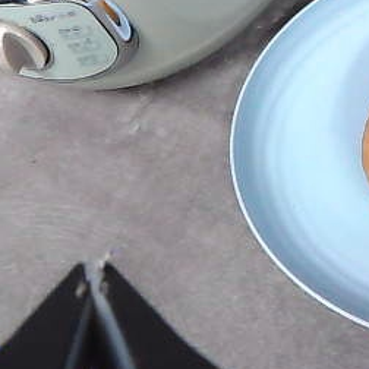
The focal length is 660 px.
What's the distance from my viewpoint to the plate at (302, 201) in centimeters? Just the number.

34.8

what depth is the surface at (300, 31) at
(Unit: centimeters) Just the number.

36.9

The surface at (148, 136) — depth in centimeters? Just the number.

40.0

Judging by depth only, is the surface at (315, 309) nearer to the viewer than the surface at (63, 84)? Yes or no?

yes

